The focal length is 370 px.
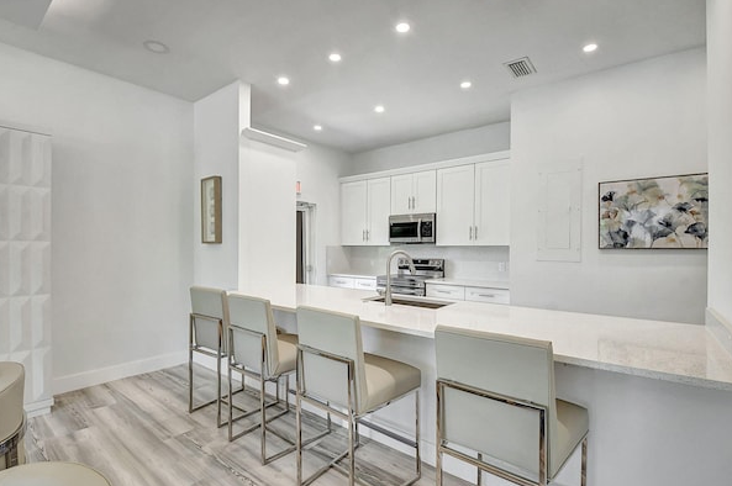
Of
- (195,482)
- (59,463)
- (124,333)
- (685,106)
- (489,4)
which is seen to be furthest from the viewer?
(124,333)

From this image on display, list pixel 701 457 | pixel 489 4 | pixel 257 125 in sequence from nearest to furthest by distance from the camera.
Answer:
pixel 701 457 < pixel 489 4 < pixel 257 125

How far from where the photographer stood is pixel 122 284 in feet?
12.0

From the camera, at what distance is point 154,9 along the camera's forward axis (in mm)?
2533

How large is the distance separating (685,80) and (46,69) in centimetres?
538

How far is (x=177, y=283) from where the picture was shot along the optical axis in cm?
406

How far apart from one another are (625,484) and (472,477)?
74 cm

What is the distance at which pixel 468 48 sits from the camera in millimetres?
3045

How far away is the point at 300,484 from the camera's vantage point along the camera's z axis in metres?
1.98

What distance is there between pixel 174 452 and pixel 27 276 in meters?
1.79

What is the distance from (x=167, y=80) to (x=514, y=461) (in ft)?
13.6

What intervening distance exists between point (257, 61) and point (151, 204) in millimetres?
1869

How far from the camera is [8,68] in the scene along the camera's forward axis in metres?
3.00

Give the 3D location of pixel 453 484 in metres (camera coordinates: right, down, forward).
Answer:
(0.48, 1.34, 2.04)

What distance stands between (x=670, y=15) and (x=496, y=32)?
115 centimetres

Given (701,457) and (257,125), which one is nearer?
(701,457)

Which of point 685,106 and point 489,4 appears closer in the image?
point 489,4

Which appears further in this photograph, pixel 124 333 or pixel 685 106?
pixel 124 333

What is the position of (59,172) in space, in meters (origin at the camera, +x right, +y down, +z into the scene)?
(-2.73, -0.63, 3.27)

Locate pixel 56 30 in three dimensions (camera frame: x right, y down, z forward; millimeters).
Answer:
(-2336, -1603, 2785)

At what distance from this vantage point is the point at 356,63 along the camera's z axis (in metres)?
3.30

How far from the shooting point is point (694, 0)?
2.48m

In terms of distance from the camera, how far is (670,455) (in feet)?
4.97
